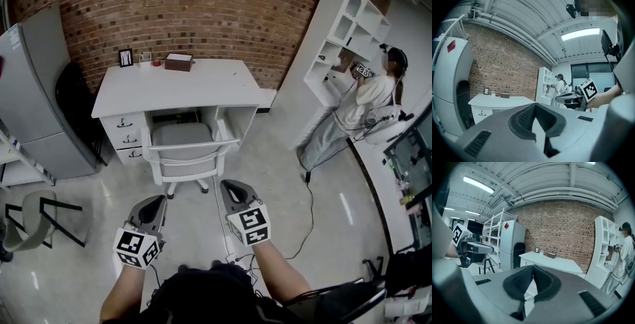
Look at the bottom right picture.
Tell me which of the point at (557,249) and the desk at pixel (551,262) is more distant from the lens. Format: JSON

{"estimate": "point at (557,249)"}

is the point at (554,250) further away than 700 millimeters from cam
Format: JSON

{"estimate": true}

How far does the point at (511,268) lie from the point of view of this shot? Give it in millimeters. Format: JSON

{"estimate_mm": 1126}

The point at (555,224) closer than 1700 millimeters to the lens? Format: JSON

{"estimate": true}

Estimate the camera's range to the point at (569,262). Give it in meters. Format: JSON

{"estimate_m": 0.839}

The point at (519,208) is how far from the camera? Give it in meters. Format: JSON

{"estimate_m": 1.725}

